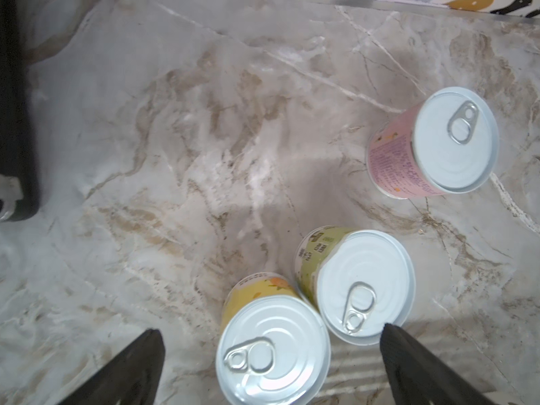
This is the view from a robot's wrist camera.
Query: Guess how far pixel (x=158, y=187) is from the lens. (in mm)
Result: 194 millimeters
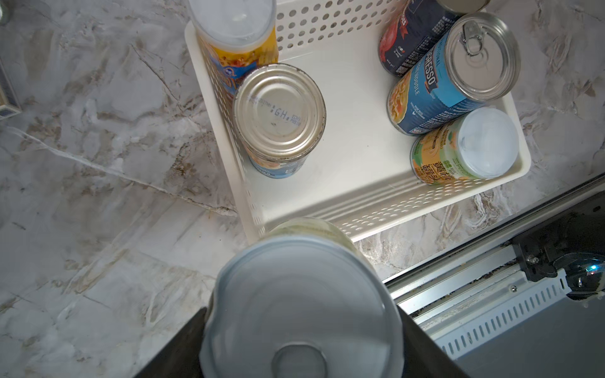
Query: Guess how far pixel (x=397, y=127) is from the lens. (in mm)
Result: 314 millimeters
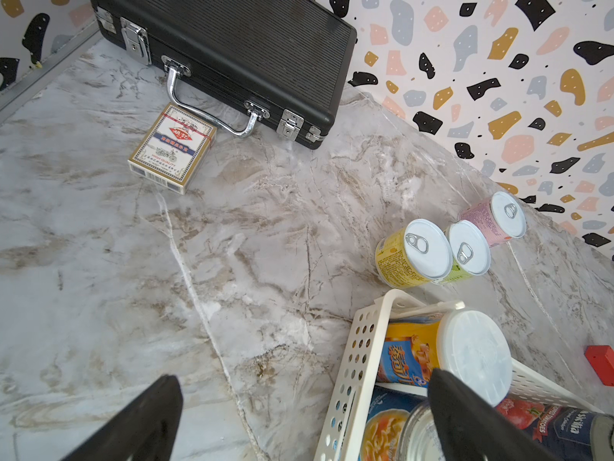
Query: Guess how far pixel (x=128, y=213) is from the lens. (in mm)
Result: 268 millimeters
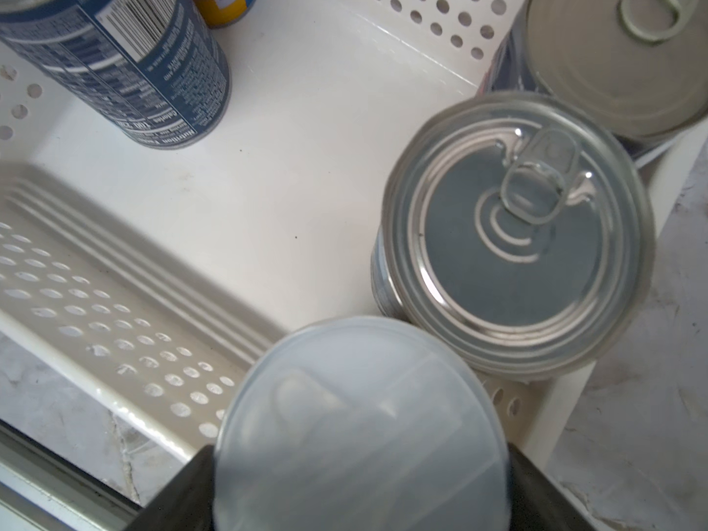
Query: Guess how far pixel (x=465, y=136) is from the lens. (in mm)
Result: 109 millimeters
